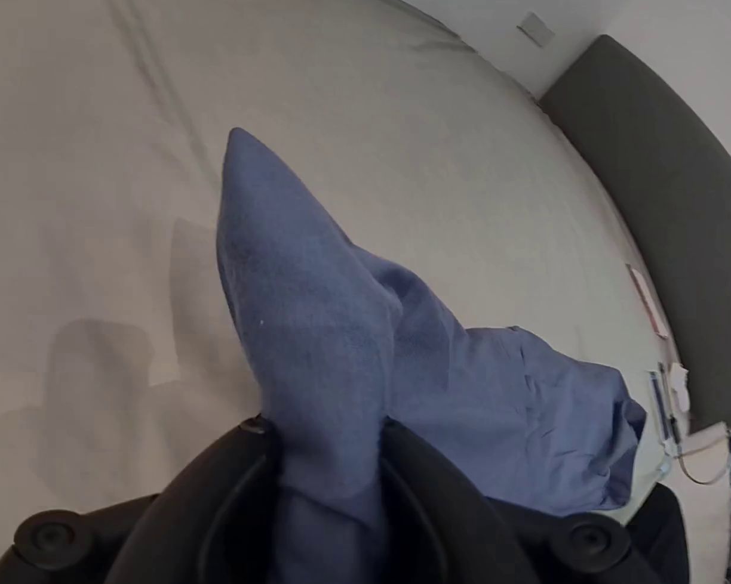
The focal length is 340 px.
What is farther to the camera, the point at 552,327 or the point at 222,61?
the point at 552,327

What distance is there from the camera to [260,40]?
30.6cm

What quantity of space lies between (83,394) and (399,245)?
232mm

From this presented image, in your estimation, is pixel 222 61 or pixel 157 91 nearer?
pixel 157 91

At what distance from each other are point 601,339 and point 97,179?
59.8 cm

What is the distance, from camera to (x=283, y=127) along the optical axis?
257mm

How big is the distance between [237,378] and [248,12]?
1.512 feet

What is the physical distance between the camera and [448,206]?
1.102 ft

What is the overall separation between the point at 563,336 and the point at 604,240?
1.703 feet

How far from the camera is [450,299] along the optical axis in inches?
10.70

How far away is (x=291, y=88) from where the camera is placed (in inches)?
11.38

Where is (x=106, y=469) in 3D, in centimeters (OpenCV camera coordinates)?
(-10.8, 8.1, 10.5)

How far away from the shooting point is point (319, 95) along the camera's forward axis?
309 mm

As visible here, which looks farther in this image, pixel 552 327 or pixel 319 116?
pixel 552 327

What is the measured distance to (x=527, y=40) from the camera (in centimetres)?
107.8

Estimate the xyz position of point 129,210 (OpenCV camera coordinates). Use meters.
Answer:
(-0.134, -0.045, 0.158)

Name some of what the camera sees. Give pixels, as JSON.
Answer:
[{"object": "blue shirt", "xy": [308, 327]}]

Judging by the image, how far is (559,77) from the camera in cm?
119.8
